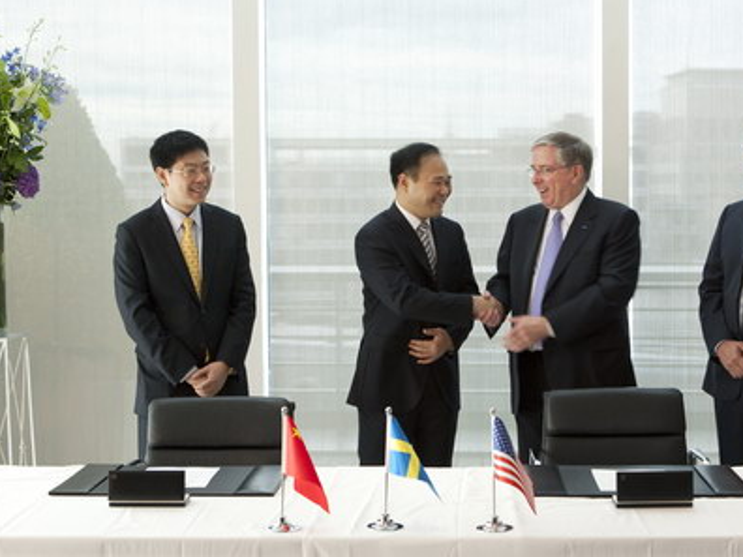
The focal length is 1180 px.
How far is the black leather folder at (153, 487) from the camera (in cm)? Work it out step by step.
Edges: (107, 487), (186, 487)
True span ≈ 20.4 cm
Span in pixels = 186 − 107 = 79 px
Distance from the camera = focal length × true span / span in pixels = 1180 × 20.4 / 79 = 304.7 cm
